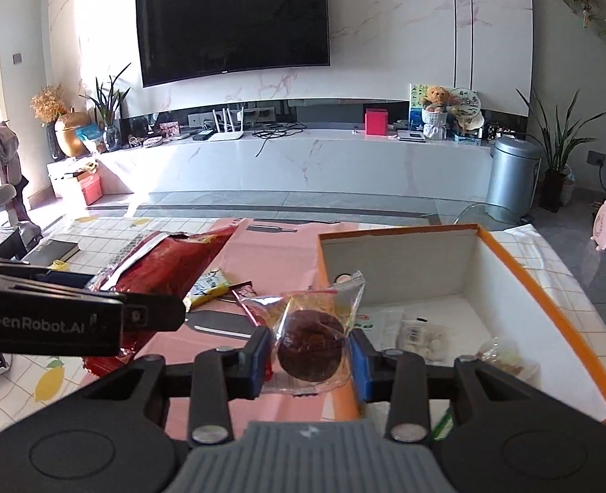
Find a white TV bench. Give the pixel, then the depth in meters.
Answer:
(298, 164), 1.775 meters

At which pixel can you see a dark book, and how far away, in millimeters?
(56, 250), 605 millimeters

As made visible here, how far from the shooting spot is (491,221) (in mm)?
1488

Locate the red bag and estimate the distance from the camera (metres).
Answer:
[162, 263], 0.164 metres

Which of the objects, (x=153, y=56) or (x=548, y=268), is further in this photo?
(x=153, y=56)

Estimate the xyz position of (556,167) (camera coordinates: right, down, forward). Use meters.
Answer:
(1.442, -0.466, 1.503)

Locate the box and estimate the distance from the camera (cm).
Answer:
(555,313), 25.0 cm

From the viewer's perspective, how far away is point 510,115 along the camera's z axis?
1.58 meters

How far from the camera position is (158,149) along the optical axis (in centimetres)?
187.9

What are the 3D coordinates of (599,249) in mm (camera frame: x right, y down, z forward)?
(1478, 2, 1211)

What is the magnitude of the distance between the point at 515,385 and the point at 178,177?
2.09 m

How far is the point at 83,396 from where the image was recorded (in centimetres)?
6.1

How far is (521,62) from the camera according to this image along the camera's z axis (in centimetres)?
141.1

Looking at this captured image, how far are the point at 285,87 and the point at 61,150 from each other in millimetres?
1734

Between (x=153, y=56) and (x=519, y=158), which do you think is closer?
(x=519, y=158)

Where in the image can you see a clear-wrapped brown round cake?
(311, 345)

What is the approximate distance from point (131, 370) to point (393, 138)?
1.78 m

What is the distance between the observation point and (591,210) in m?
1.55

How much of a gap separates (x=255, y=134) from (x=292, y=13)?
716mm

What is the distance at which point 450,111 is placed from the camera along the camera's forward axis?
1.58 metres

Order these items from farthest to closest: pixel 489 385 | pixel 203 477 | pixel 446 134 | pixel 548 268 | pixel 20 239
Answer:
pixel 446 134
pixel 20 239
pixel 548 268
pixel 489 385
pixel 203 477

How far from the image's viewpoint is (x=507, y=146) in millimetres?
1334
